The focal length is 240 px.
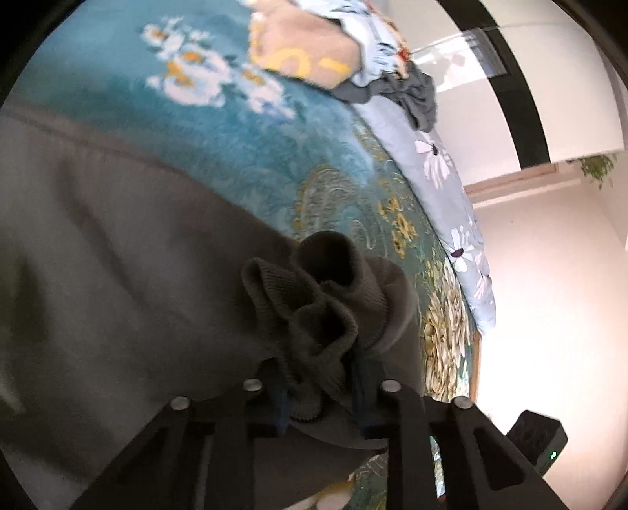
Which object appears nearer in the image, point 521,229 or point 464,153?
point 464,153

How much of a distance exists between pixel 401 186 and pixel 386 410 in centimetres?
44.9

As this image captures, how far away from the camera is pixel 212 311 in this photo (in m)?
0.112

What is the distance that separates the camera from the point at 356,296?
0.358 feet

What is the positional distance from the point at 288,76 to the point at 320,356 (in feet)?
1.114

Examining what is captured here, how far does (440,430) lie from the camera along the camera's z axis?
64 mm

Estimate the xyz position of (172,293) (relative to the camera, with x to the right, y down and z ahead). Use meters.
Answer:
(-0.070, 0.008, 0.101)

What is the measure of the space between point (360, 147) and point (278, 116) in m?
0.171

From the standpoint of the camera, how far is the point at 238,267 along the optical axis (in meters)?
0.125

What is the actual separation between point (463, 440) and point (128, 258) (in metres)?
0.147

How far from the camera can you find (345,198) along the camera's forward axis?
0.889ft

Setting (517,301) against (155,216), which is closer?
(155,216)

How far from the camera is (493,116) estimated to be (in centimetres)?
101.4

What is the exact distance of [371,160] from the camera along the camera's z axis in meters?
0.359

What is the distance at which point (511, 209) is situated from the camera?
231.1 centimetres

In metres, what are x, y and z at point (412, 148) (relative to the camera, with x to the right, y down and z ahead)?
(0.201, -0.272, 0.430)

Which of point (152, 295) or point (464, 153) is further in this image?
point (464, 153)
